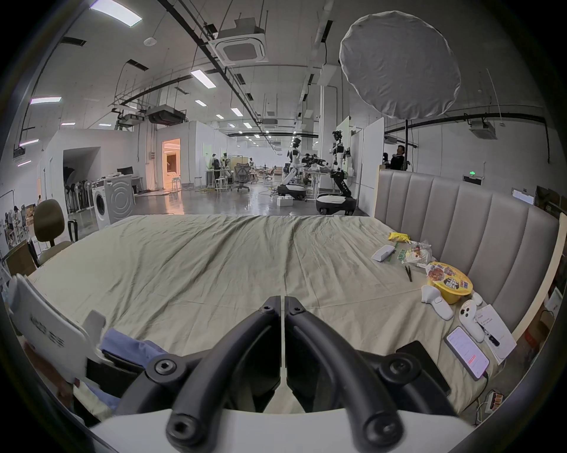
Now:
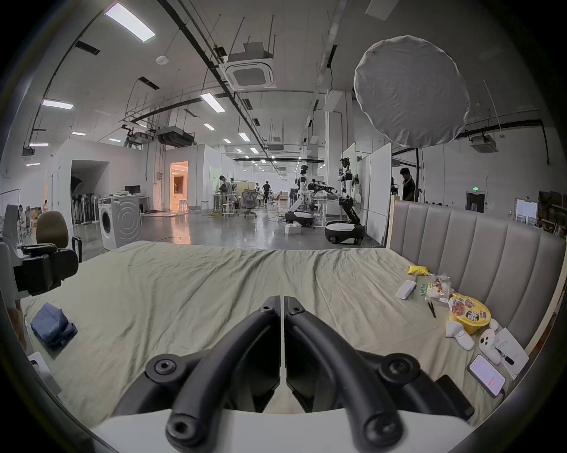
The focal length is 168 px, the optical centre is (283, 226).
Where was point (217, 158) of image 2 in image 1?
[210, 134]
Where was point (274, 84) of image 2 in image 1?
[265, 59]
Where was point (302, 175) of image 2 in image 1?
[294, 148]
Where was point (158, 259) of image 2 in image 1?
[148, 228]
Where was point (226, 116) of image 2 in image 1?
[218, 91]
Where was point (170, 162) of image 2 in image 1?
[162, 141]
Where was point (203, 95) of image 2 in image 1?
[193, 72]
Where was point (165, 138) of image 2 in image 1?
[155, 117]
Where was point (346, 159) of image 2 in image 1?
[338, 132]
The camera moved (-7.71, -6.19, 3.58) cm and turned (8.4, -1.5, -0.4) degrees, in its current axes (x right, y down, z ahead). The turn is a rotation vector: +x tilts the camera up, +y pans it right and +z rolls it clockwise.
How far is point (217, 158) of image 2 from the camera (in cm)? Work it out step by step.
Same point in image 1: (210, 134)
Lens distortion: too large to triangulate
Estimated depth ≈ 710.2 cm
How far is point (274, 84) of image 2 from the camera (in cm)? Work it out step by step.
Same point in image 1: (265, 59)
Lens distortion: too large to triangulate
Estimated depth ≈ 281.3 cm
